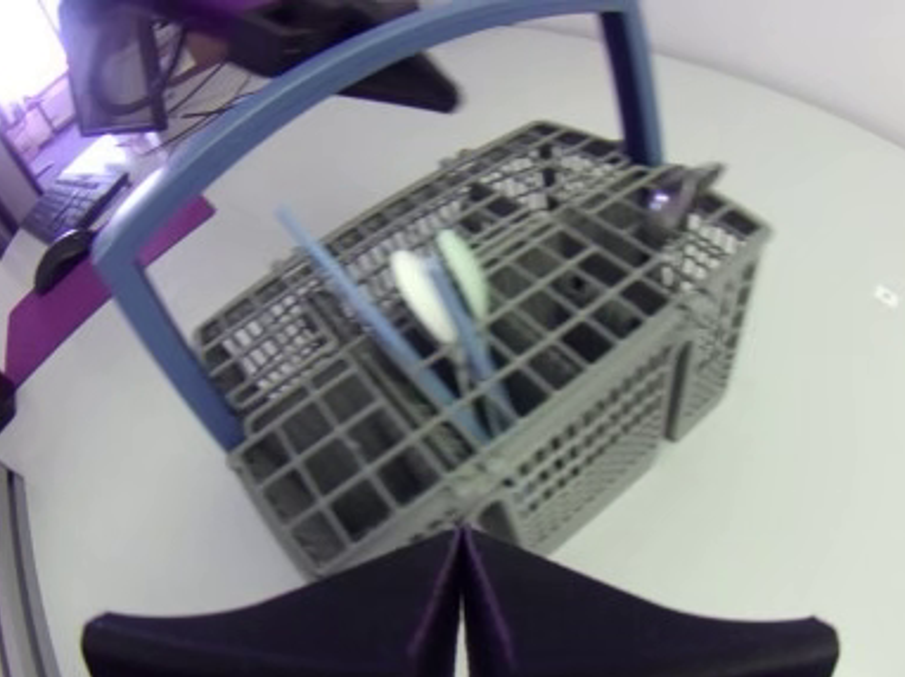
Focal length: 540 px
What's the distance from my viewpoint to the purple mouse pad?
0.535 m
